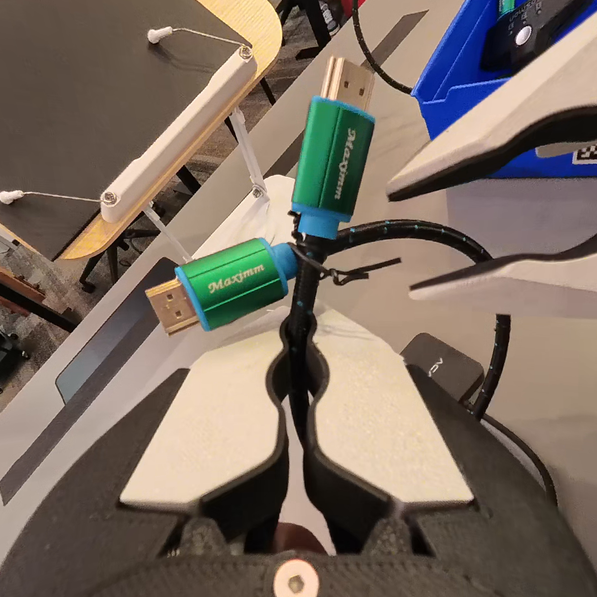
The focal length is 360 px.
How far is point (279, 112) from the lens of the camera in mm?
691

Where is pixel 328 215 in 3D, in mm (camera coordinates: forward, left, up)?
(100, -8, 22)

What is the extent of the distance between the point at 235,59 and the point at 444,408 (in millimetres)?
388

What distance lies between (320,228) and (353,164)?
0.71 inches

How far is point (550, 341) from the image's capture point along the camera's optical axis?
10.31 inches

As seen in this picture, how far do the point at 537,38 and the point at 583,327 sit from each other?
0.275 metres

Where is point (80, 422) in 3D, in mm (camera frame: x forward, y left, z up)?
(458, 284, -165)

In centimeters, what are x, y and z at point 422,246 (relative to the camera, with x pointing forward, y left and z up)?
(36.7, -12.4, 4.9)

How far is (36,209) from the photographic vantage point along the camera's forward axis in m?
0.328

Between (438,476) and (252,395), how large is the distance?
0.043 metres

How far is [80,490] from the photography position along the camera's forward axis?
0.062m

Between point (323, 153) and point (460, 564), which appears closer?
point (460, 564)

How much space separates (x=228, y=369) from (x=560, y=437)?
242 millimetres

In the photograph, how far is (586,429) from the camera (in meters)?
0.222

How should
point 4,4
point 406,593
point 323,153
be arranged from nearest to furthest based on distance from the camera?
point 406,593
point 323,153
point 4,4

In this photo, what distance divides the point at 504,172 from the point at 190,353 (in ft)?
1.268

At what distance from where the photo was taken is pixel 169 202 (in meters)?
2.384

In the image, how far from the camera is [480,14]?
0.400m

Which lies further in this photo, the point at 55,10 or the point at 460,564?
the point at 55,10

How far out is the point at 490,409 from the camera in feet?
0.829

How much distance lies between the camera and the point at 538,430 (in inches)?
9.16

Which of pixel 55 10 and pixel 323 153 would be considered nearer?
pixel 323 153

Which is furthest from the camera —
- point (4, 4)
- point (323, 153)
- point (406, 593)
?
point (4, 4)
